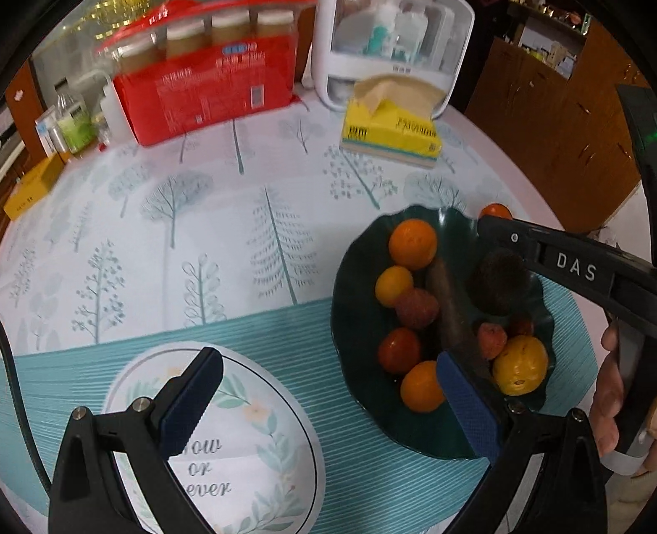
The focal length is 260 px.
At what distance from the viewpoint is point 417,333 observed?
0.588ft

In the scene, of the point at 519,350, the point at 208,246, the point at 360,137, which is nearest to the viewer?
the point at 519,350

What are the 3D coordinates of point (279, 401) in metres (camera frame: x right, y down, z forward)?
(-0.037, 0.100, 0.172)

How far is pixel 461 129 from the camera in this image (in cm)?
43.6

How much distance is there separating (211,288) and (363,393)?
154 millimetres

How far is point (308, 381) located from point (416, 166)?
30.6cm

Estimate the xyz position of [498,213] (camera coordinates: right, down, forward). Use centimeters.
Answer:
(12.2, -4.0, 15.4)

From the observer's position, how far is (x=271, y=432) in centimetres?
15.8

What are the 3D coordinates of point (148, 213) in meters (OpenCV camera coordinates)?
(-0.214, -0.066, 0.250)

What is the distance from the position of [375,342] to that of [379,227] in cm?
10.4

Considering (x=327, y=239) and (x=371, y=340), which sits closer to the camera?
(x=371, y=340)

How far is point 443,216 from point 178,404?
0.893ft

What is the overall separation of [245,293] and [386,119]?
0.27m

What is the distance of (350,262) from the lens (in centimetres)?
21.0

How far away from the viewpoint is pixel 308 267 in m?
0.23

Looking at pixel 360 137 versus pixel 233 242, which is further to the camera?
pixel 360 137

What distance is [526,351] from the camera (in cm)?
15.3

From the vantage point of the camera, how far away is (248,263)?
0.23 m

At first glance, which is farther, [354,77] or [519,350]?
[354,77]

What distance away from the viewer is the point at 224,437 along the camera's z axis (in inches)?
5.94

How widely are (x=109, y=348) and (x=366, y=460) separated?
0.25 metres

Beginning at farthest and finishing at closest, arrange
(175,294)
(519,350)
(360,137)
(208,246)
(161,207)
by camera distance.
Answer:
(360,137), (161,207), (208,246), (175,294), (519,350)

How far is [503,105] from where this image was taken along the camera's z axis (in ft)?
4.11
